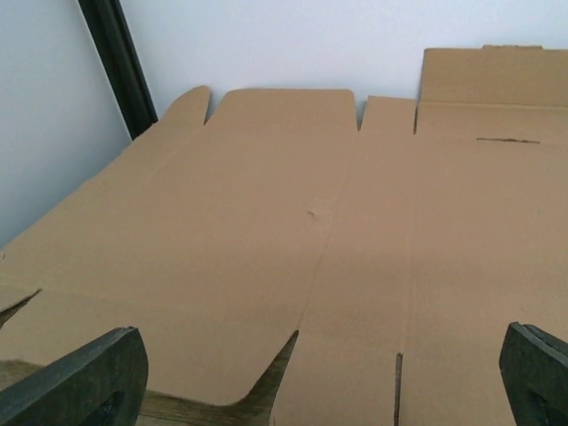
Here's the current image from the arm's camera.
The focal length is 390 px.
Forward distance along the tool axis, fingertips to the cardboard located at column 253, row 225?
Approx. 197 millimeters.
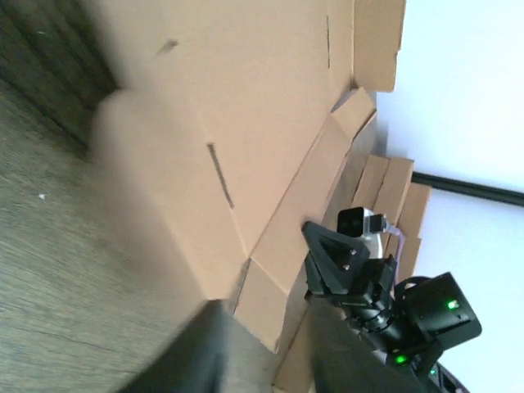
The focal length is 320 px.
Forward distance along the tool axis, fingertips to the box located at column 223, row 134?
Approx. 162 millimeters.
